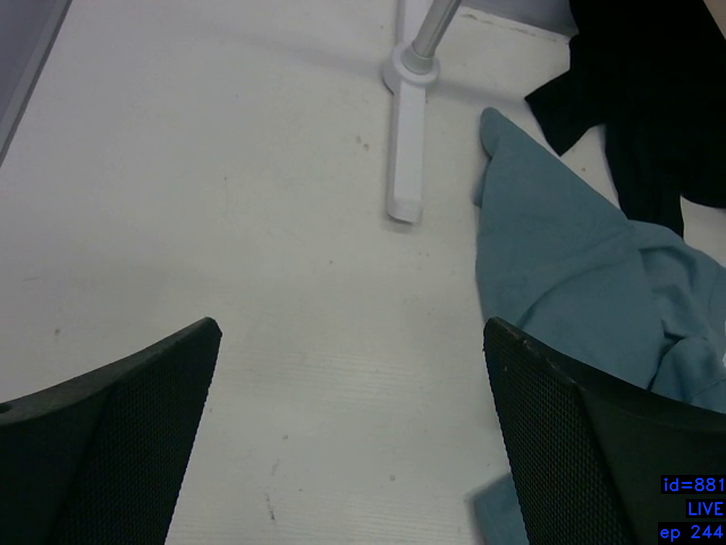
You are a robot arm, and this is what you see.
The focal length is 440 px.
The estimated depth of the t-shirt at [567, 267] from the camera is 407 mm.
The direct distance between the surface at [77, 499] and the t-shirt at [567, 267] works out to 406 mm.
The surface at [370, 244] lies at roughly 422 mm from the camera.
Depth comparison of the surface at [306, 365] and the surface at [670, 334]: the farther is the surface at [670, 334].
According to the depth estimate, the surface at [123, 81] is 416 mm from the camera.
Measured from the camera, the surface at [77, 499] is 80 mm away.
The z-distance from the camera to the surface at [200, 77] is 436 mm.
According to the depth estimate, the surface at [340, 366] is 379 mm from the camera.
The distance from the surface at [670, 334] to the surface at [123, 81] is 585 mm.
